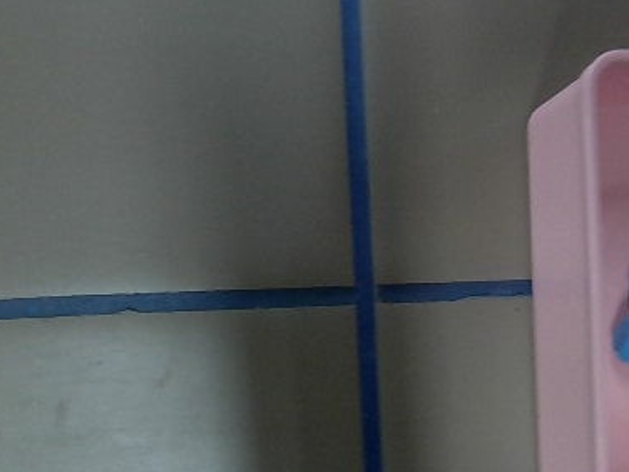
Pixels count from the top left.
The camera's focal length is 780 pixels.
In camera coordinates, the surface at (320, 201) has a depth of 0.41 meters.
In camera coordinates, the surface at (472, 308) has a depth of 0.42 meters.
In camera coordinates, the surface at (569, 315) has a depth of 0.35 meters.
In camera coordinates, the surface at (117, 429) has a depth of 0.42 meters.
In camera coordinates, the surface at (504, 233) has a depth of 0.41 meters.
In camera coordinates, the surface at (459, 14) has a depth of 0.40 meters.
